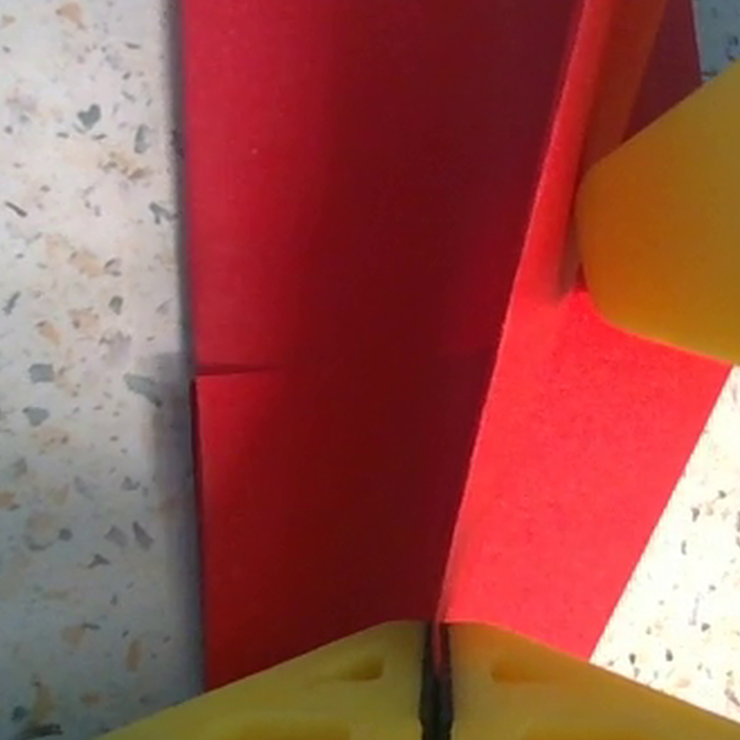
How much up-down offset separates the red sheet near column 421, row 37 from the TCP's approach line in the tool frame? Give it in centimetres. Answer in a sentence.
Viewed through the wrist-mounted camera, the red sheet near column 421, row 37 is displaced vertically from the gripper's boresight by 5.7 cm up.
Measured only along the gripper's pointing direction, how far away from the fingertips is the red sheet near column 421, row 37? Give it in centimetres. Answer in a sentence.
Along the tool axis, the red sheet near column 421, row 37 sits beyond the tool tip by 5.2 cm.
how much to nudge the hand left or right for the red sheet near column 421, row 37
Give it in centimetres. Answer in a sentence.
The horizontal offset in the image from the tool tip to the red sheet near column 421, row 37 is 0.3 cm to the left.
